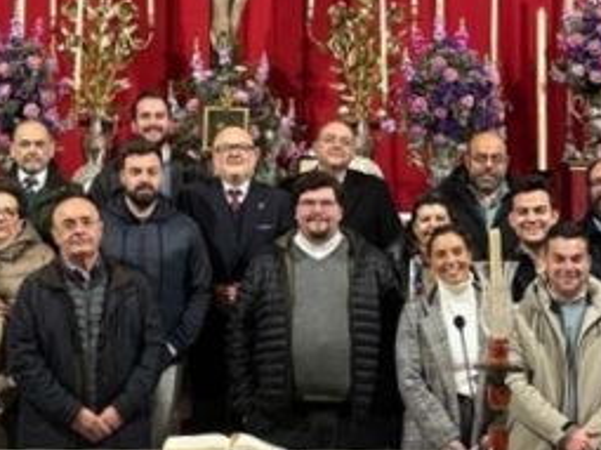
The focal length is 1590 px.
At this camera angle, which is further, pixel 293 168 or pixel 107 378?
pixel 293 168

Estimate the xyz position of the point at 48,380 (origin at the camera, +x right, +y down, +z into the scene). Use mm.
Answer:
(-749, 461, 4708)

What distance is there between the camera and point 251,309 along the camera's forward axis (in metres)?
5.00

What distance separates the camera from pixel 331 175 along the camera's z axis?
5215 millimetres

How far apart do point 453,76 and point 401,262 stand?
5.44 feet

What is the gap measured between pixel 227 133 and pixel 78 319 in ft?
3.58

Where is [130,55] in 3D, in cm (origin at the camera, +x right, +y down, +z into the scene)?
(-84, -84, 783)

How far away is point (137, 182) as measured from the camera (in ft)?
16.9

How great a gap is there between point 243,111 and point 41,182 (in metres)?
1.31

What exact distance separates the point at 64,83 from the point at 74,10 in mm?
360

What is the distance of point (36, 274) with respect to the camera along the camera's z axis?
4.82m

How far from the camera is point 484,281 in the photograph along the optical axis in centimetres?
490

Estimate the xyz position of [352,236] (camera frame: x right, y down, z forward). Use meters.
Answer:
(0.17, 0.04, 5.12)

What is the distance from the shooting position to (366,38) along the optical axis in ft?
25.3

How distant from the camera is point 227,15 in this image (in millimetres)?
7760

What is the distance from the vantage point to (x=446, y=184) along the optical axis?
5.82 meters

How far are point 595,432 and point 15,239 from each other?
1961mm

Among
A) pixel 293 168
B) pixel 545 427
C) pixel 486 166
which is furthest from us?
pixel 293 168

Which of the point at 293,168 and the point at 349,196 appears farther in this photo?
the point at 293,168

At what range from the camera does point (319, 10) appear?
8817mm

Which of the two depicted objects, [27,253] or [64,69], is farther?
[64,69]

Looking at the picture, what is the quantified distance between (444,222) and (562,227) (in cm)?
44

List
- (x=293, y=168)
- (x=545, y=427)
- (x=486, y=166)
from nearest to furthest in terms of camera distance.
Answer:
(x=545, y=427)
(x=486, y=166)
(x=293, y=168)
